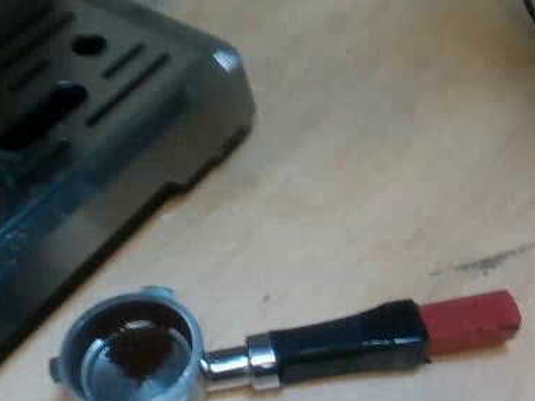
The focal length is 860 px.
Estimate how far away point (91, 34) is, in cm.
46.3
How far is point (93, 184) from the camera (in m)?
0.404
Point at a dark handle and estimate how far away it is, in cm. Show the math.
Location: (384, 339)
Edges: (279, 363), (424, 330)
Size in the image = sqrt((424 - 279)**2 + (363 - 330)**2) = 149 px
Actual size ~ 6.9 cm
Distance from the camera = focal length * actual size / size in the image = 860 * 6.9 / 149 = 39.8 cm
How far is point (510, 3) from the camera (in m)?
0.604
